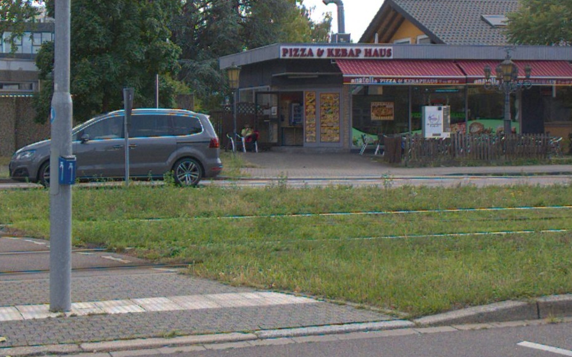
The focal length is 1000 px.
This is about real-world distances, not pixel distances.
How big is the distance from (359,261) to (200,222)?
3857 mm

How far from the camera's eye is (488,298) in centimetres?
768

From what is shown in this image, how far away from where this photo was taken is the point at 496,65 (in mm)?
38329

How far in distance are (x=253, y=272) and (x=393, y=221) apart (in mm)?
5694

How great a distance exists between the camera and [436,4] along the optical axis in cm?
5011

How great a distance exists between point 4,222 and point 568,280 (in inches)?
341

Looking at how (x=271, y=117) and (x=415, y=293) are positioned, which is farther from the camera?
(x=271, y=117)

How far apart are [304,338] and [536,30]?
116 ft

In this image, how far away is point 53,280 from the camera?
355 inches

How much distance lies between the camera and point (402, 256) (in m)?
10.0

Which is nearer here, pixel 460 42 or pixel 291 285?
pixel 291 285

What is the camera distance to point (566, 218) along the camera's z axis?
15150 mm

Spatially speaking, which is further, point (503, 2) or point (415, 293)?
point (503, 2)

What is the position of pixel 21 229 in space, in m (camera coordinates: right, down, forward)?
(-3.59, 0.66, 13.45)

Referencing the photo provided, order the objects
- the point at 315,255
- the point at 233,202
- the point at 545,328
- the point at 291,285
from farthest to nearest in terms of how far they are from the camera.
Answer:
the point at 233,202
the point at 315,255
the point at 291,285
the point at 545,328

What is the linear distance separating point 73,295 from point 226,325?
1216 mm

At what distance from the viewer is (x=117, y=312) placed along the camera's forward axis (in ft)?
24.3

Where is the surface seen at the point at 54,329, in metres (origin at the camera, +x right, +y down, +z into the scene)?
(-1.57, 0.98, 6.79)

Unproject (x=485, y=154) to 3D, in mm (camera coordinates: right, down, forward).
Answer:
(6795, -787, 34467)

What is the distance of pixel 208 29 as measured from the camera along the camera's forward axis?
64523 millimetres

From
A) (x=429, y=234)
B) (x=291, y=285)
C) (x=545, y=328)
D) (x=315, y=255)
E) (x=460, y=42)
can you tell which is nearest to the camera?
(x=545, y=328)

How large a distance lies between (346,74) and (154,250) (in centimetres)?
2546

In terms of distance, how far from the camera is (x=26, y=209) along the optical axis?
14928mm
